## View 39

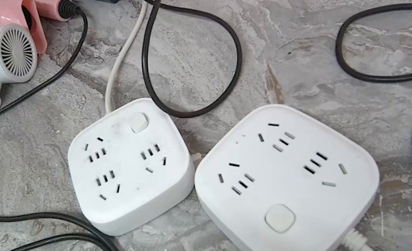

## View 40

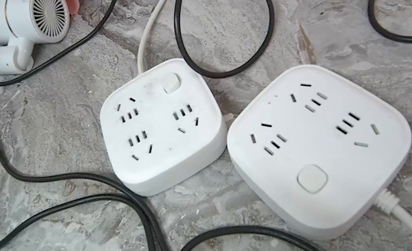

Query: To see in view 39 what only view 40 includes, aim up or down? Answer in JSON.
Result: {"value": "down"}
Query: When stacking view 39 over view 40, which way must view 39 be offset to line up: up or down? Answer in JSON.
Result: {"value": "up"}
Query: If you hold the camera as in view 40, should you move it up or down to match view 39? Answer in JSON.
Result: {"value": "up"}
